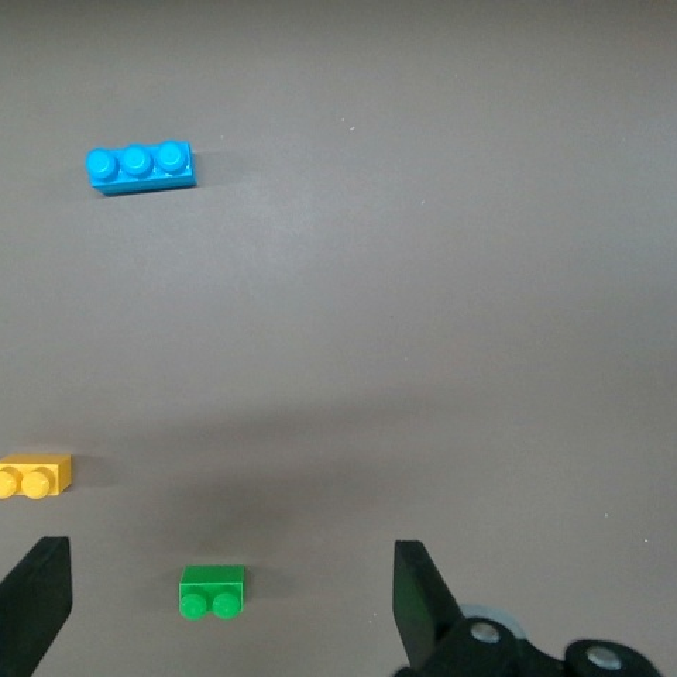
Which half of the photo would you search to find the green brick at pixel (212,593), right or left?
left

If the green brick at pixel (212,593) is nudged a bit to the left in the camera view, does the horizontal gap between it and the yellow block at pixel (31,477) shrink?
yes

